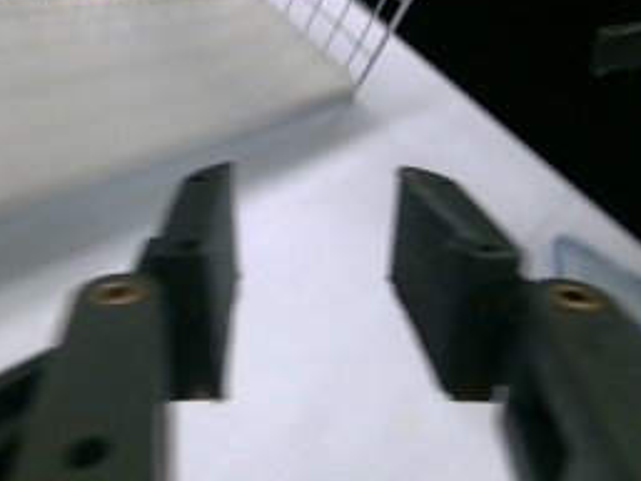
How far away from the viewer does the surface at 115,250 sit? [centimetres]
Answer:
27 centimetres
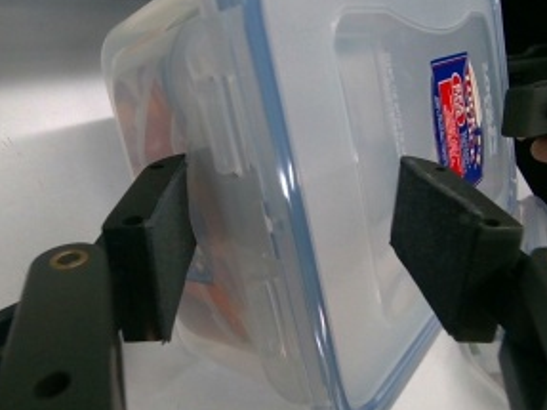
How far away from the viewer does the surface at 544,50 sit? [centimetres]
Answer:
26 centimetres
